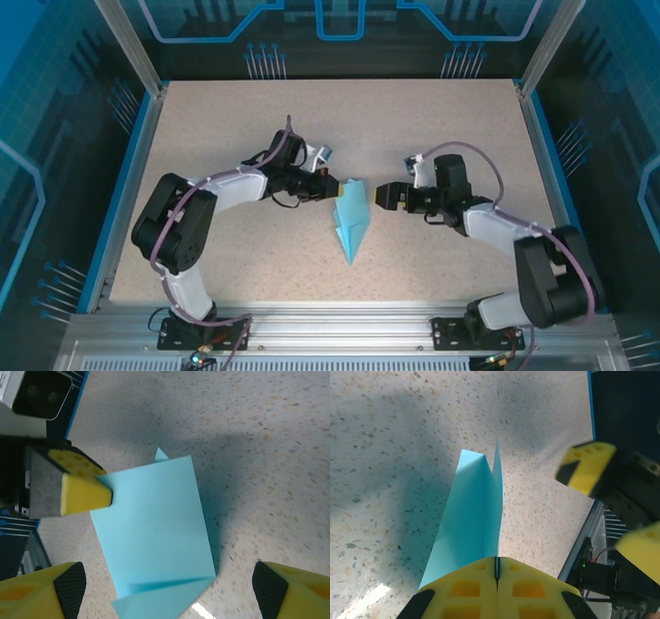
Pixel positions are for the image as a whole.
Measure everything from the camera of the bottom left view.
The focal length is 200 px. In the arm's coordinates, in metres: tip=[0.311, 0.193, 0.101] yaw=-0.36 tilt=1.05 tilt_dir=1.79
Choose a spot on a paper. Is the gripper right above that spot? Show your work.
Paper: at (155, 532)
Where the gripper would land: (251, 571)
Gap right in the image ≈ -0.052 m
Gap up in the image ≈ 0.032 m
Image right, in the arm's axes = (cos(yaw), sin(yaw)) = (cos(-0.36), sin(-0.36)) = (0.936, -0.352)
Image up, in the arm's axes = (-sin(yaw), cos(yaw)) = (0.352, 0.936)
Move = gap right * image right + gap up * image up = -0.052 * (0.936, -0.352) + 0.032 * (0.352, 0.936) = (-0.037, 0.048) m
Target = tip + move = (0.311, 0.193) + (-0.037, 0.048) = (0.274, 0.241) m
Length of the move = sqrt((-0.037)^2 + 0.048^2) = 0.061 m
Lined up (within 0.02 m)? 0.061 >= 0.02, so no
